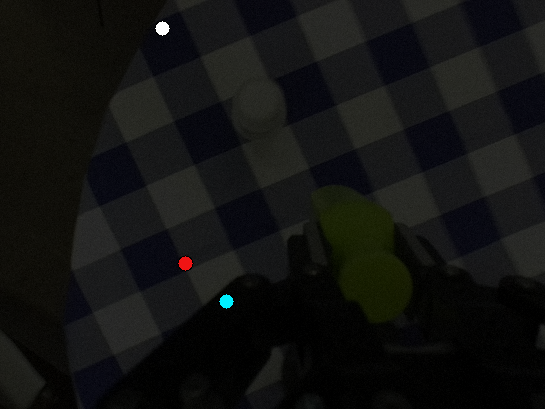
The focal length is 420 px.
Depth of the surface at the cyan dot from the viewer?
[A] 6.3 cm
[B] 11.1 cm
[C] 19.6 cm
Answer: [B]
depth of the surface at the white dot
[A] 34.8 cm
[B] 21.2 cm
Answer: [A]
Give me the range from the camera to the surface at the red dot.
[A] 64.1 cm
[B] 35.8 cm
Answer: [B]
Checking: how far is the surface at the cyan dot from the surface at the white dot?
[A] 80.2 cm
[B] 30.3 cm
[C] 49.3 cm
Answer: [B]
